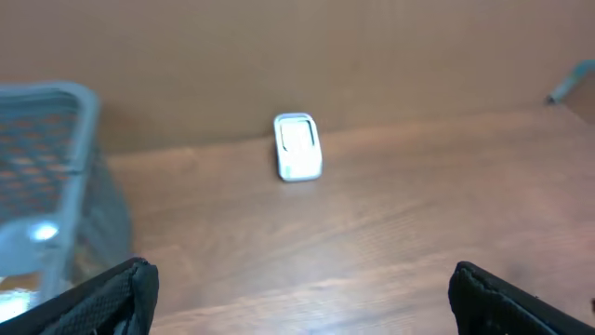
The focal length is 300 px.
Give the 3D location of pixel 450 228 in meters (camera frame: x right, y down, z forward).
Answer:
(0.318, 0.126, 0.630)

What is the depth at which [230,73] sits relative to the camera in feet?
2.018

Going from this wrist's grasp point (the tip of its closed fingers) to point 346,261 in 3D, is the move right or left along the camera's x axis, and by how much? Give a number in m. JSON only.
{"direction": "right", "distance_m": 0.091}

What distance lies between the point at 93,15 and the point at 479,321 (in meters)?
0.624

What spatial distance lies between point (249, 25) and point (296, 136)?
0.236 metres

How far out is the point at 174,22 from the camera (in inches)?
20.40

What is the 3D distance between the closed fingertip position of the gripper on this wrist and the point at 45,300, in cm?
26.9

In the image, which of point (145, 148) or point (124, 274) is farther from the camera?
point (145, 148)

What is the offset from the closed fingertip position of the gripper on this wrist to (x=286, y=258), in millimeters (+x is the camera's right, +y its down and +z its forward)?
(-21, 134, 470)

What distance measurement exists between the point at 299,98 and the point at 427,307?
0.495m

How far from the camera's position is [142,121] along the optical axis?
65.8cm

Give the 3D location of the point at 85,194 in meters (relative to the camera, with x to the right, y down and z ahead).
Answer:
(-0.255, 0.032, 0.358)

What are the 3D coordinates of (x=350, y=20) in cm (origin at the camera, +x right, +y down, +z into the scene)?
(10.1, -28.6, 58.0)

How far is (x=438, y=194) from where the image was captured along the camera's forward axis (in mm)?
687

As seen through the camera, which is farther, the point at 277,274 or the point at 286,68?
the point at 286,68

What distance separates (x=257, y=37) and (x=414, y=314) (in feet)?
1.880

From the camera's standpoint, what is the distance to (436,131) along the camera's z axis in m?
0.819

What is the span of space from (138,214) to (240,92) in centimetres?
32.5

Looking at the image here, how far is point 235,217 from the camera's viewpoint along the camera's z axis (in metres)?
0.612

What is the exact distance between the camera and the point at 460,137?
0.812 meters

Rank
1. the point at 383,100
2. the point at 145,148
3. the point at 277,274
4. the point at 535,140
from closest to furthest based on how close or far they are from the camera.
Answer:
the point at 277,274 < the point at 145,148 < the point at 383,100 < the point at 535,140

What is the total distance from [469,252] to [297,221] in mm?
351

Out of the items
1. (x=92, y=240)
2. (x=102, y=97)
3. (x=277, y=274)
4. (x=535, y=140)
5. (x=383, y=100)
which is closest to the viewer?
(x=92, y=240)

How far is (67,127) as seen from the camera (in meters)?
0.436

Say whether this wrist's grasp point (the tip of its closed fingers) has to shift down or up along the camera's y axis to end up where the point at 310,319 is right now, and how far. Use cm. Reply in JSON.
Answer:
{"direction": "down", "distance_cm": 21.8}

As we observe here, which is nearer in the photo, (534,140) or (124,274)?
(124,274)

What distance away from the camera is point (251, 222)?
607 millimetres
